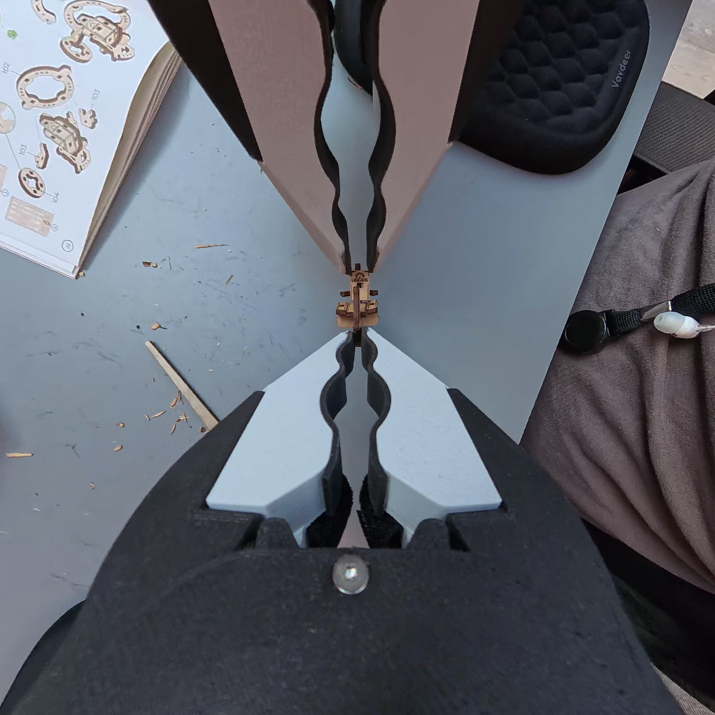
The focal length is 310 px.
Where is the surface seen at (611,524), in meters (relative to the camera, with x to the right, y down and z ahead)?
(0.202, 0.132, 0.241)

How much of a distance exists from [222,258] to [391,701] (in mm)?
194

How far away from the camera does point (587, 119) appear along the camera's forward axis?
178 millimetres

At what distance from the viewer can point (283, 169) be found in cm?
10.3

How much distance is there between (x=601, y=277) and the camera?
22.5 cm

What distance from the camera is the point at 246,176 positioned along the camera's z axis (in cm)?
18.3

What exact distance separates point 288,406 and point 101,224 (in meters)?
0.177

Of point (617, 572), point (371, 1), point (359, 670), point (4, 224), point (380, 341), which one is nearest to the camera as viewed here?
point (359, 670)

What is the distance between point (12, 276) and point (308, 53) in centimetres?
20.4

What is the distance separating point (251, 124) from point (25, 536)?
0.787 feet

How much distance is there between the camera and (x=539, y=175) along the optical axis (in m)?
0.196

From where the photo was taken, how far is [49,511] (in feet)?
0.564

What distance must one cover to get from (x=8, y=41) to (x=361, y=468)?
0.961 feet

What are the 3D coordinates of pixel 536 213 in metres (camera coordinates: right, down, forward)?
(0.114, -0.092, 0.195)

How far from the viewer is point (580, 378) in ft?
0.733

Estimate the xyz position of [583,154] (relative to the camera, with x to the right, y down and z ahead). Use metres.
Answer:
(0.136, -0.122, 0.184)

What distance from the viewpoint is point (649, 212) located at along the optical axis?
22.0 centimetres

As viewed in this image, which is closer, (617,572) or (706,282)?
(706,282)

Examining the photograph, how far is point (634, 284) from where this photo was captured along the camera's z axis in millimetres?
207

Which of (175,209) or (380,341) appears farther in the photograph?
(175,209)

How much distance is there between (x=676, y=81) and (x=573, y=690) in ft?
5.555

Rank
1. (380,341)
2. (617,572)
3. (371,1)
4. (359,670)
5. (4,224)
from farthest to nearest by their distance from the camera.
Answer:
1. (617,572)
2. (4,224)
3. (380,341)
4. (371,1)
5. (359,670)

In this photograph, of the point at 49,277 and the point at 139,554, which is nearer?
the point at 139,554
